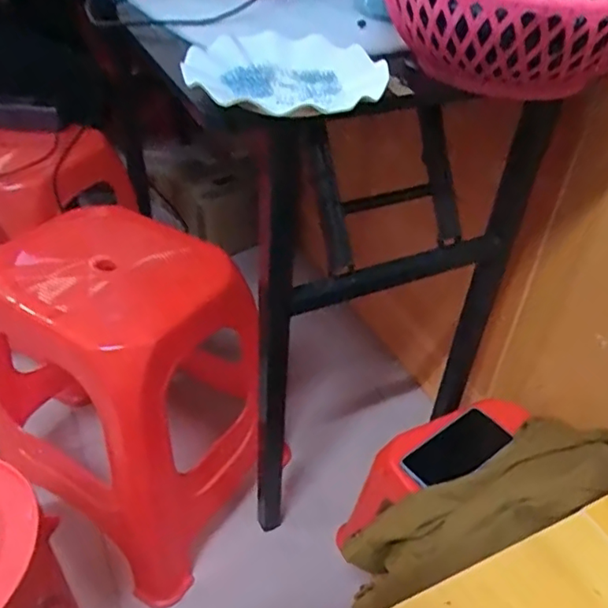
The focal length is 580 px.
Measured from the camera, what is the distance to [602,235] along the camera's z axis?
77.0 centimetres

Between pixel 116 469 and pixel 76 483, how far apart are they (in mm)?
82

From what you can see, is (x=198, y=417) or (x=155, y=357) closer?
(x=155, y=357)

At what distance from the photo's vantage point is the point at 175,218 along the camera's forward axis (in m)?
1.57

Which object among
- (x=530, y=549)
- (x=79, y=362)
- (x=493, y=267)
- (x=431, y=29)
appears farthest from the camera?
(x=493, y=267)

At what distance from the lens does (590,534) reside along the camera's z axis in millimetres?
460

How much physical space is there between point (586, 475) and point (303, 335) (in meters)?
0.61

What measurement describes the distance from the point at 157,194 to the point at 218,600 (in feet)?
3.01

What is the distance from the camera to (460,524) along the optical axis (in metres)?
0.66

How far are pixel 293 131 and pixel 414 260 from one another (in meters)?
0.26

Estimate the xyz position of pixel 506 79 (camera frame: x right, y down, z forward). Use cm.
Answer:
(18.8, -20.9, 54.2)

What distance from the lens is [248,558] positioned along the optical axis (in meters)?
0.94

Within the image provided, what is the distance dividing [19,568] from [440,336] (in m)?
0.84

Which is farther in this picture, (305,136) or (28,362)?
(28,362)

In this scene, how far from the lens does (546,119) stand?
0.73 m

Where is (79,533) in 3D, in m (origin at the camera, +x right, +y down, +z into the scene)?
(-0.334, 0.341, 0.865)

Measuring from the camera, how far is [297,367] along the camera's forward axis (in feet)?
3.96

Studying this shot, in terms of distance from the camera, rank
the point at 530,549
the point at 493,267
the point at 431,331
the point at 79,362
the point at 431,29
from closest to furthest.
1. the point at 530,549
2. the point at 431,29
3. the point at 79,362
4. the point at 493,267
5. the point at 431,331

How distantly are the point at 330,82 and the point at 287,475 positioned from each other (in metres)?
0.73

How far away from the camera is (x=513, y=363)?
0.99 m

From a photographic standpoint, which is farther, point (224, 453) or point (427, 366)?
point (427, 366)

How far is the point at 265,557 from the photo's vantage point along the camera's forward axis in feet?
3.08

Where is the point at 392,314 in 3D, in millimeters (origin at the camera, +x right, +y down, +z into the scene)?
(177, 21, 1164)
